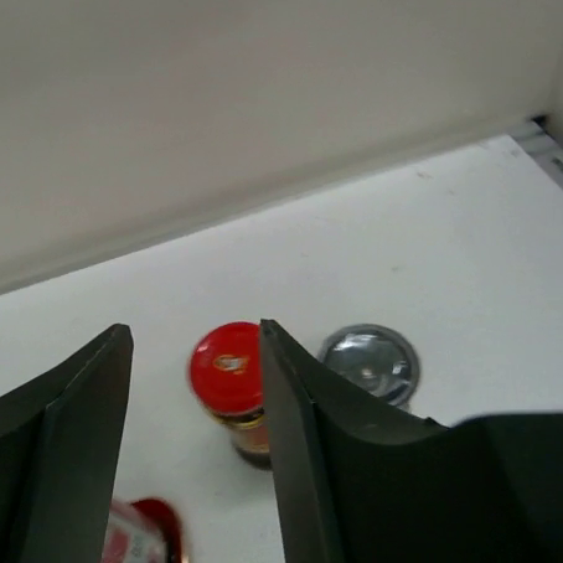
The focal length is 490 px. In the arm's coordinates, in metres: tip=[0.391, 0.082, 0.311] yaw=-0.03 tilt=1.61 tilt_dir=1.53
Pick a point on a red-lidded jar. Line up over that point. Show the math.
Red-lidded jar: pixel (231, 375)
Spot straight below the gripper: (326, 549)
Offset right in the image ≈ -0.030 m
Offset up in the image ≈ 0.075 m
Image right, in the arm's axes = (cos(yaw), sin(yaw)) = (cos(-0.03), sin(-0.03)) = (1.000, -0.030)
Image up, in the arm's axes = (-sin(yaw), cos(yaw)) = (0.030, 1.000)
Move = offset right * image right + offset up * image up = -0.030 * (1.000, -0.030) + 0.075 * (0.030, 1.000) = (-0.028, 0.076) m
Goal = tip + move = (0.391, 0.082) + (-0.028, 0.076) = (0.363, 0.158) m
Length of the move = sqrt((-0.028)^2 + 0.076^2) = 0.081 m
Lined up before the move (within 0.02 m)? 0.081 >= 0.02, so no
